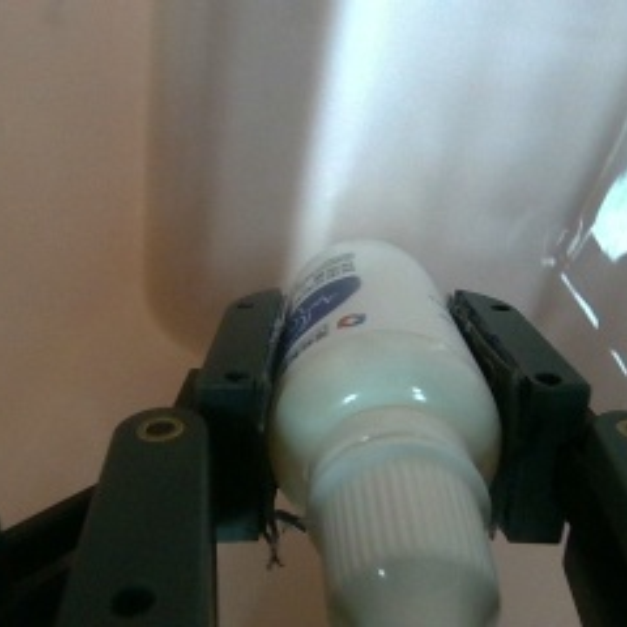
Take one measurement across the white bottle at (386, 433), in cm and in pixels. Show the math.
Real span ~ 3.1 cm
Opposite edges: (270, 433), (497, 433)
Apparent span = 497 - 270 = 227 px
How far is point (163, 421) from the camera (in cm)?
7.3
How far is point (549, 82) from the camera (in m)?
0.112
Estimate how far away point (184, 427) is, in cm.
7.2
